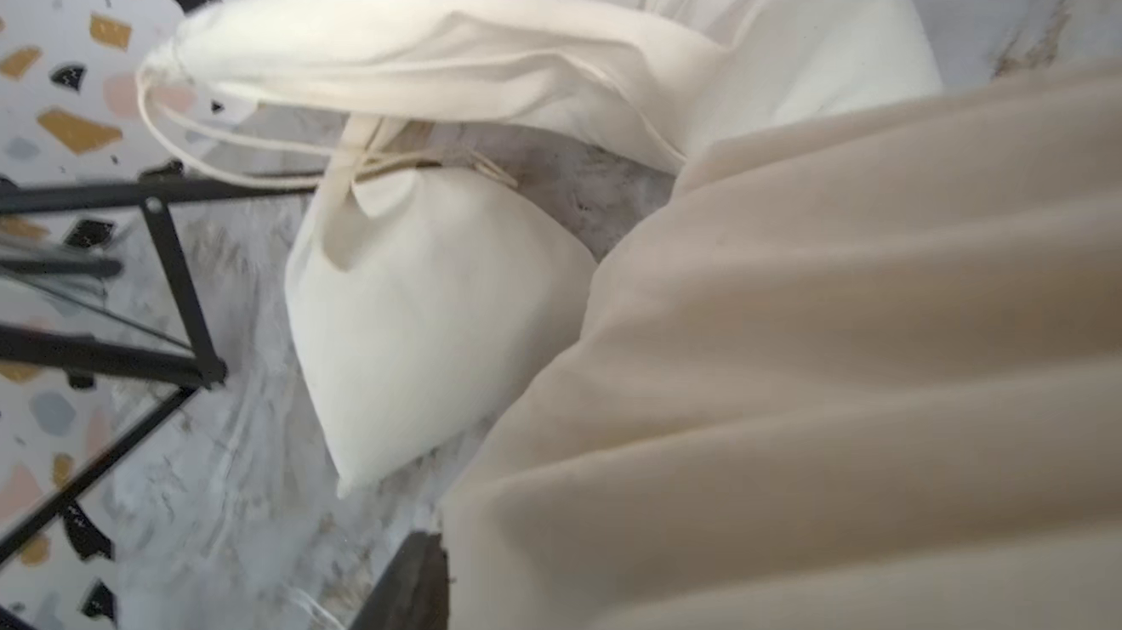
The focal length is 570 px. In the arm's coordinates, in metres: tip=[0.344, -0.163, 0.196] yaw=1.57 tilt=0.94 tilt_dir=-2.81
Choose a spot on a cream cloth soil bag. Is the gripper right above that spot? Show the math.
Cream cloth soil bag: at (736, 19)
Where the gripper would land: (717, 516)
Error right in the picture ≈ 0.041 m
Error up in the picture ≈ 0.160 m
Picture right, in the arm's axes = (cos(yaw), sin(yaw)) = (cos(1.57), sin(1.57)) = (0.001, 1.000)
Picture up, in the arm's axes = (-sin(yaw), cos(yaw)) = (-1.000, 0.001)
Move = error right × picture right + error up × picture up = 0.041 × (0.001, 1.000) + 0.160 × (-1.000, 0.001) = (-0.160, 0.041) m
Goal = tip + move = (0.344, -0.163) + (-0.160, 0.041) = (0.184, -0.122) m
Length of the move = √((-0.160)² + 0.041²) = 0.165 m
Lined up (within 0.02 m)? 0.165 ≥ 0.02, so no
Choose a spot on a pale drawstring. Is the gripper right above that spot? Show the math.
Pale drawstring: at (378, 161)
Where the gripper would land: (717, 516)
Error right in the picture ≈ -0.108 m
Error up in the picture ≈ 0.131 m
Picture right, in the arm's axes = (cos(yaw), sin(yaw)) = (cos(1.57), sin(1.57)) = (0.001, 1.000)
Picture up, in the arm's axes = (-sin(yaw), cos(yaw)) = (-1.000, 0.001)
Move = error right × picture right + error up × picture up = -0.108 × (0.001, 1.000) + 0.131 × (-1.000, 0.001) = (-0.131, -0.108) m
Goal = tip + move = (0.344, -0.163) + (-0.131, -0.108) = (0.213, -0.271) m
Length of the move = √((-0.131)² + (-0.108)²) = 0.170 m
Lined up (within 0.02 m)? 0.170 ≥ 0.02, so no
